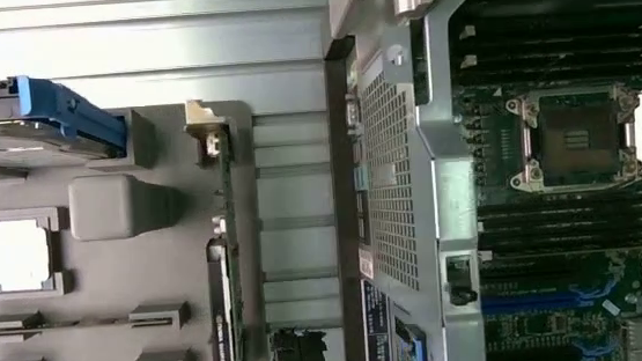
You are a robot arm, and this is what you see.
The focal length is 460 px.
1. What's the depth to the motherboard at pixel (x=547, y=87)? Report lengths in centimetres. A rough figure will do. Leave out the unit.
33
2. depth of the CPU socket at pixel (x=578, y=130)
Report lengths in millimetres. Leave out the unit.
329
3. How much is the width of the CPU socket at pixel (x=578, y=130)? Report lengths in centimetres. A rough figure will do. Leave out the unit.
8
